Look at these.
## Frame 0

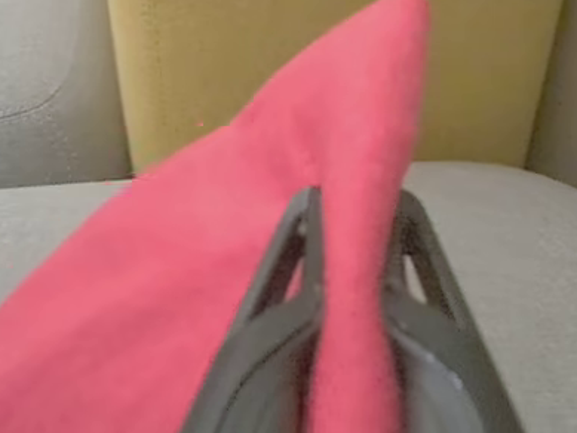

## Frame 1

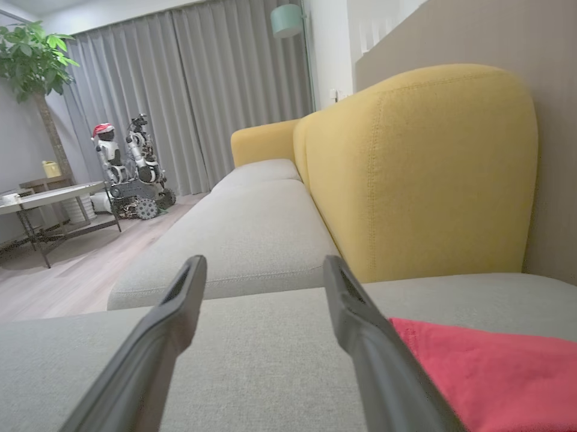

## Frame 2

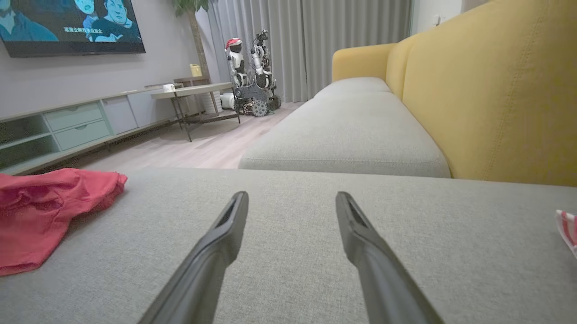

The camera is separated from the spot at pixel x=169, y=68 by 2.770m.
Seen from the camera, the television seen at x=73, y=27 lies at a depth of 1.756m.
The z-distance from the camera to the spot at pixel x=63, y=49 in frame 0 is 0.609m.
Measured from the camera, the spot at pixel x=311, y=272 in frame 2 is 0.205m away.
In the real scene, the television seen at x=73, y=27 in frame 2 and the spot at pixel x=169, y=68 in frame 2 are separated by 1.067m, point to point.
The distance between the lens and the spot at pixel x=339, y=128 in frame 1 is 0.725m.
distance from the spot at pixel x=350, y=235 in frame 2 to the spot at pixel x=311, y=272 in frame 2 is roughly 0.135m
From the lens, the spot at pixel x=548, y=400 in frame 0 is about 0.282m away.
